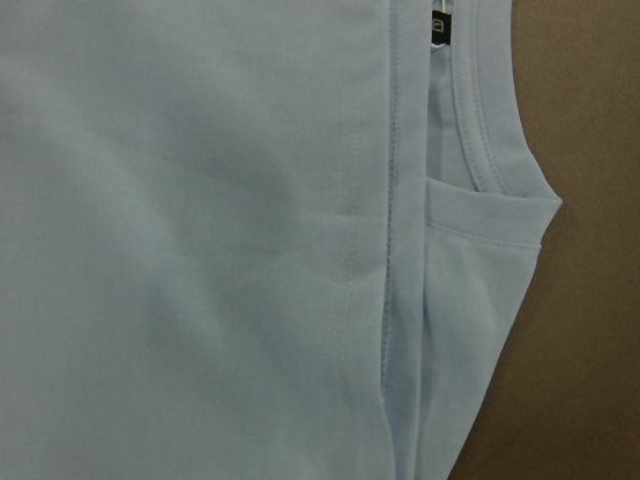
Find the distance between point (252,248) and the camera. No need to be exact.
0.22 m
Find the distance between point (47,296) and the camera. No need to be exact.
0.22 m
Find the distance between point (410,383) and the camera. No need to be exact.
0.19 m
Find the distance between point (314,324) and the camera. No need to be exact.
0.20 m
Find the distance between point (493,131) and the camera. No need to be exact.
0.22 m
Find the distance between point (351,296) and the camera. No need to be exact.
0.20 m
